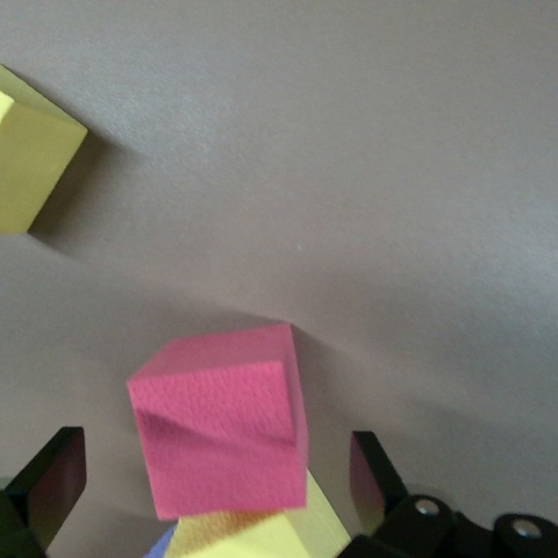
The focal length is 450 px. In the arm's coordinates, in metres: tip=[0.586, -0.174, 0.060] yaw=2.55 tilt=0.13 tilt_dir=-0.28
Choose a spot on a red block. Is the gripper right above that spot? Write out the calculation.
Red block: at (217, 436)
Going straight down, the gripper lands at: (221, 446)
Gap right in the picture ≈ -0.001 m
Gap up in the picture ≈ 0.004 m
Picture right, in the arm's axes = (cos(yaw), sin(yaw)) = (cos(2.55), sin(2.55)) = (-0.830, 0.558)
Picture up, in the arm's axes = (-sin(yaw), cos(yaw)) = (-0.558, -0.830)
Move = gap right · picture right + gap up · picture up = -0.001 · (-0.830, 0.558) + 0.004 · (-0.558, -0.830) = (-0.001, -0.004) m
New position = tip + move = (0.586, -0.174) + (-0.001, -0.004) = (0.585, -0.178) m
Length of the move = √((-0.001)² + (-0.004)²) = 0.004 m
Lined up (within 0.02 m)? 0.004 < 0.02, so yes
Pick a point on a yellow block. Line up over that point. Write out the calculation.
Yellow block: at (260, 537)
Going straight down, the gripper lands at: (221, 446)
Gap right in the picture ≈ 0.014 m
Gap up in the picture ≈ -0.040 m
Picture right, in the arm's axes = (cos(yaw), sin(yaw)) = (cos(2.55), sin(2.55)) = (-0.830, 0.558)
Picture up, in the arm's axes = (-sin(yaw), cos(yaw)) = (-0.558, -0.830)
Move = gap right · picture right + gap up · picture up = 0.014 · (-0.830, 0.558) + (-0.040) · (-0.558, -0.830) = (0.011, 0.041) m
New position = tip + move = (0.586, -0.174) + (0.011, 0.041) = (0.597, -0.133) m
Length of the move = √(0.011² + 0.041²) = 0.042 m
Lined up to begin with (within 0.02 m)? 0.042 ≥ 0.02, so no
